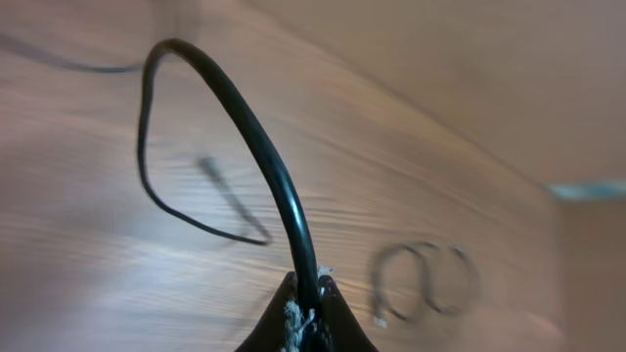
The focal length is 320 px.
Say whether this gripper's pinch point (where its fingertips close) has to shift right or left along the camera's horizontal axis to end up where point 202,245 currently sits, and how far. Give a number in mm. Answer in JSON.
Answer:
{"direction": "left", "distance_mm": 137}

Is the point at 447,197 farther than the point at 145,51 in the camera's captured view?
Yes

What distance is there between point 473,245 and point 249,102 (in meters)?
0.586

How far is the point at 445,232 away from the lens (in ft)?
2.192

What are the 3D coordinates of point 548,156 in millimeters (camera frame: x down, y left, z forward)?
(-50, -587, 788)

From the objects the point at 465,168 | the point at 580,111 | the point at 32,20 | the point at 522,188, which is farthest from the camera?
the point at 522,188

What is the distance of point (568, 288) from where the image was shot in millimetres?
915

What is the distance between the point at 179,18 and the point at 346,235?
0.399 meters

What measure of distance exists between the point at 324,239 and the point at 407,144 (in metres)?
0.279

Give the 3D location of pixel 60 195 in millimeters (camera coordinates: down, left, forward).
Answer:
(19, 261, 323)

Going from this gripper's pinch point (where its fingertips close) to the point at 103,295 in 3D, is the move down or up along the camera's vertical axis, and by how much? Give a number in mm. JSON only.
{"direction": "down", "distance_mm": 91}

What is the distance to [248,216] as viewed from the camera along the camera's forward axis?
433 millimetres

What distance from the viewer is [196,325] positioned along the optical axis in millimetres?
375

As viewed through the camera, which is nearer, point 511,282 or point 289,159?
point 289,159

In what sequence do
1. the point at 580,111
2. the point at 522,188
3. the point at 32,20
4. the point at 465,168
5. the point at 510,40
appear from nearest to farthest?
the point at 32,20 → the point at 510,40 → the point at 580,111 → the point at 465,168 → the point at 522,188

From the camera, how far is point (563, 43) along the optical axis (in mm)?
458

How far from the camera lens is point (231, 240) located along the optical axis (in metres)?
0.415

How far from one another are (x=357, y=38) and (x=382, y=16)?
2.41 inches

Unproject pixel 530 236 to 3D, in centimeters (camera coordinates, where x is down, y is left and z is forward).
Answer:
(16.5, -60.3, 87.6)

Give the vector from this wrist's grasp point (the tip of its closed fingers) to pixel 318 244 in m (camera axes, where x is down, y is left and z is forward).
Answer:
(0.070, -0.008, 0.392)

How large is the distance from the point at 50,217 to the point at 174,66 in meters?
0.222

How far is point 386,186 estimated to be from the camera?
0.591 m

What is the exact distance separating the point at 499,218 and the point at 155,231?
30.87 inches

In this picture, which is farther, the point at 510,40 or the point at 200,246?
the point at 510,40

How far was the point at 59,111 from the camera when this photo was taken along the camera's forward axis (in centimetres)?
33.3

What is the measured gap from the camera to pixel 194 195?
1.304 feet

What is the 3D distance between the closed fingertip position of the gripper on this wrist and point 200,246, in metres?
0.332
